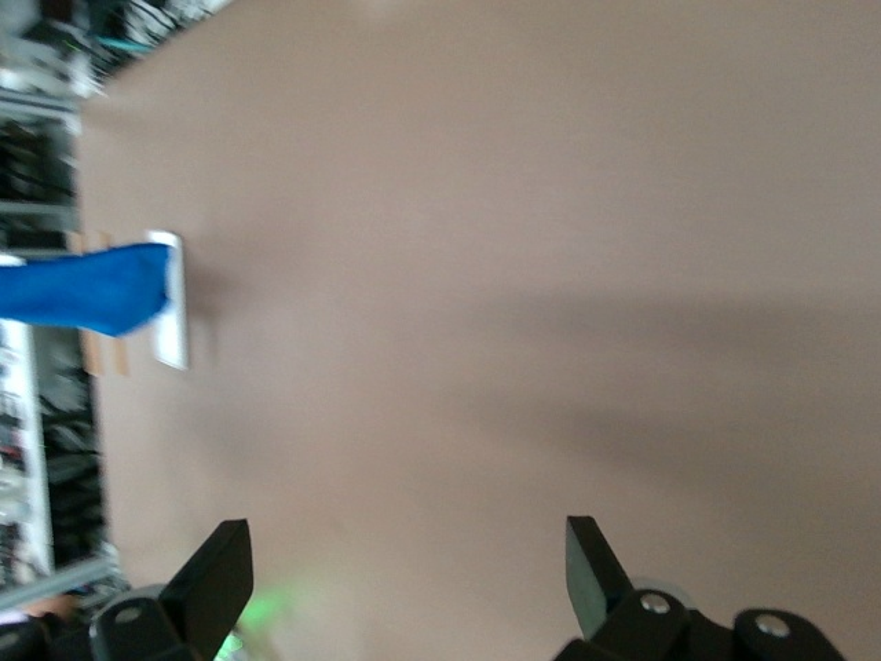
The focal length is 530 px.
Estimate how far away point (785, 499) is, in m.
0.328
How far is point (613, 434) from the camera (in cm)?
40.2
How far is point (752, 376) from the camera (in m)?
0.334
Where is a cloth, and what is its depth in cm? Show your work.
Pixel: (108, 292)
Edge pixels: (85, 255), (85, 328)
Span in the image = 328 - 255 = 73 px
Physical span ~ 11.1 cm
Distance = focal length * physical span / span in the image = 530 * 11.1 / 73 = 80.6 cm
